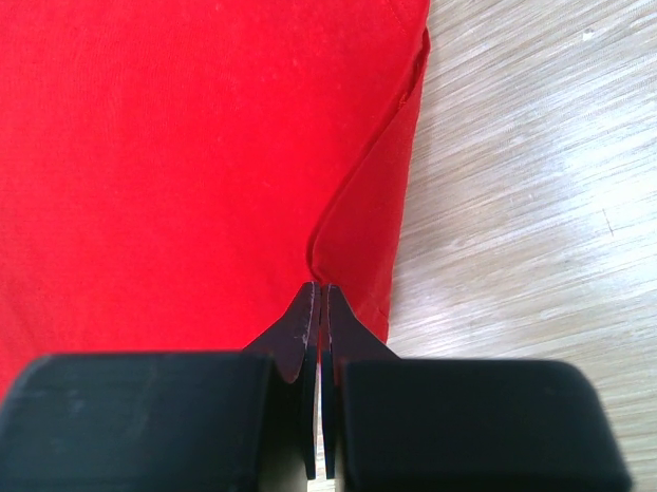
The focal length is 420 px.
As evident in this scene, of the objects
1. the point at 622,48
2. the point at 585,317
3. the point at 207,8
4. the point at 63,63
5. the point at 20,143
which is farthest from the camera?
the point at 20,143

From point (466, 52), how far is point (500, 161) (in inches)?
2.16

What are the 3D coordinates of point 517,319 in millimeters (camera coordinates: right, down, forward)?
(101, 39, 220)

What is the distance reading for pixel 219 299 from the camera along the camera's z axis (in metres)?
0.280

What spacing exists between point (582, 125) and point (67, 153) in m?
0.324

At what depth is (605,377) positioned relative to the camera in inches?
8.35

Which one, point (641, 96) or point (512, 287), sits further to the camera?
point (512, 287)

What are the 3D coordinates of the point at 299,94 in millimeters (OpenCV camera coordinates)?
(-16, -84, 229)

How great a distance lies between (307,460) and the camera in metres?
0.077

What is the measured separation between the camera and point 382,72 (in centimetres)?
21.0

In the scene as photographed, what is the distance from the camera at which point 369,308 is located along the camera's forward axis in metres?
0.229

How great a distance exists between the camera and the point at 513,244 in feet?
0.693

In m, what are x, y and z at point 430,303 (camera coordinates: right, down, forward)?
(0.058, 0.032, 0.234)

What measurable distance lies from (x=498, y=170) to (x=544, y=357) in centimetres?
10.3

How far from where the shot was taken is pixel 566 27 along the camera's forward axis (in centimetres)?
18.2

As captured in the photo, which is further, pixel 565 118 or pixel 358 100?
pixel 358 100

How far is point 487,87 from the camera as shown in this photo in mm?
198

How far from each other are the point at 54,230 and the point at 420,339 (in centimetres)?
28.5

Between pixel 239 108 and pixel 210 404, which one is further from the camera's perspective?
pixel 239 108

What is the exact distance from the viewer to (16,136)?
0.308 m

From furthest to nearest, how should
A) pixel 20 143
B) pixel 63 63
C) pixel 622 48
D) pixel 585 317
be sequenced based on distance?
pixel 20 143
pixel 63 63
pixel 585 317
pixel 622 48

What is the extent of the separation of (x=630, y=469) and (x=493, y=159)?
0.181 metres

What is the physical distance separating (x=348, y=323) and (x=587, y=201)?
156 millimetres
